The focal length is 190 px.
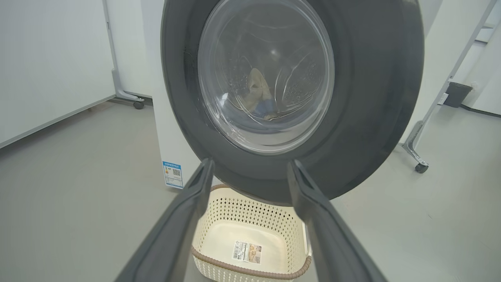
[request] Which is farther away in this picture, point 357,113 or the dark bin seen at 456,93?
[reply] The dark bin seen at 456,93.
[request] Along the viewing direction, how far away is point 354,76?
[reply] 0.245 m.
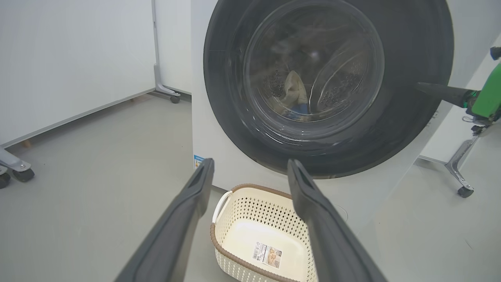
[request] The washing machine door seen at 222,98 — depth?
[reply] Its depth is about 0.492 m.
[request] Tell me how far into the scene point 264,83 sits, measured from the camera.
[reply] 0.533 m, roughly.
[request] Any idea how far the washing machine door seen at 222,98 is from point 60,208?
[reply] Roughly 0.639 m in a straight line.
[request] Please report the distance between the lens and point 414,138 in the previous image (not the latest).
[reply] That's 1.114 m.
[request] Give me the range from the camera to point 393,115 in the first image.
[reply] I'd say 0.221 m.
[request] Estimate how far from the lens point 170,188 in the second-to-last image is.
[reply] About 0.719 m from the camera.
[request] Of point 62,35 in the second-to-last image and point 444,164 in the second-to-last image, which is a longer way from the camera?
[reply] Point 444,164 in the second-to-last image is the more distant one.
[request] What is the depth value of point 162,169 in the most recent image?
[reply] Looks like 0.789 m.
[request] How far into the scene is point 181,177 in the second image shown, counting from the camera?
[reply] 0.764 m from the camera.
